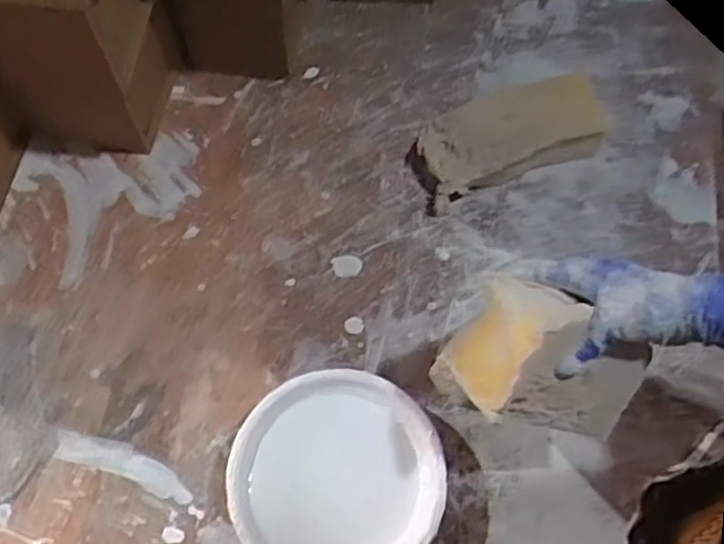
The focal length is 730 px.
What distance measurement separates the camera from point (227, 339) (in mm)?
698

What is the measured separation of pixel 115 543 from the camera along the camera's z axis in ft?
2.054

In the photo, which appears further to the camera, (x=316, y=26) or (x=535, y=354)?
(x=316, y=26)

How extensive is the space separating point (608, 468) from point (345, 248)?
1.039ft

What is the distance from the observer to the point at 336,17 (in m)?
0.819

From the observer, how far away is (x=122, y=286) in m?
0.714

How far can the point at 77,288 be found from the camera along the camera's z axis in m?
0.715

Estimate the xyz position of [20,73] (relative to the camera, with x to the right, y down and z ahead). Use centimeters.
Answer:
(-30.9, -17.9, 65.8)

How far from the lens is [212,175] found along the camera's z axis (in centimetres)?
75.3

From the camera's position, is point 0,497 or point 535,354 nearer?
point 535,354

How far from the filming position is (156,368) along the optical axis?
680 millimetres

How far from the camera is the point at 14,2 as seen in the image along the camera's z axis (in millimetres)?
559

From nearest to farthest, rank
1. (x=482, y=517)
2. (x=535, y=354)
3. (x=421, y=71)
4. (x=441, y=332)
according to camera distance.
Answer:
(x=535, y=354)
(x=482, y=517)
(x=441, y=332)
(x=421, y=71)

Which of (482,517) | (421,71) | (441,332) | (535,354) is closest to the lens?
(535,354)

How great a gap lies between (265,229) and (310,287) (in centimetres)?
7.6

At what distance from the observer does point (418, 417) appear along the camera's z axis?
61.0 cm

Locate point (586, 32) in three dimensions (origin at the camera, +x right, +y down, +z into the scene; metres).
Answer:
(0.251, -0.267, 0.808)

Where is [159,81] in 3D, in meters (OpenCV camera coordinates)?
(-0.214, -0.201, 0.767)

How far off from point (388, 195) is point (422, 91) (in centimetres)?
13.0

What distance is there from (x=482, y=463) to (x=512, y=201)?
261 millimetres

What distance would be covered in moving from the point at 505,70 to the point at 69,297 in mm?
509

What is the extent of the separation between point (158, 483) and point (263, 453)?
4.33 inches

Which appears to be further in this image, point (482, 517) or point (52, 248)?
point (52, 248)
